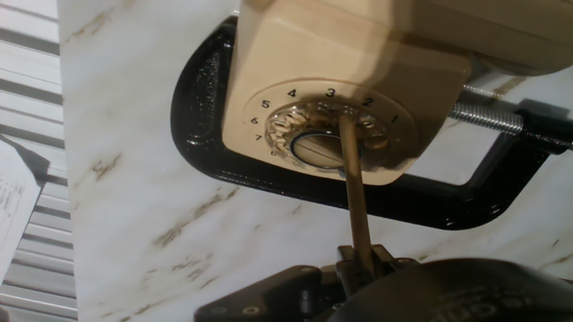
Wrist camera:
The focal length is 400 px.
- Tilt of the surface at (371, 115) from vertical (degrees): 71°
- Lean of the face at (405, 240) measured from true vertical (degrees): 90°
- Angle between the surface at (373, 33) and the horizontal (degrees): 19°
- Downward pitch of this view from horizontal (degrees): 55°
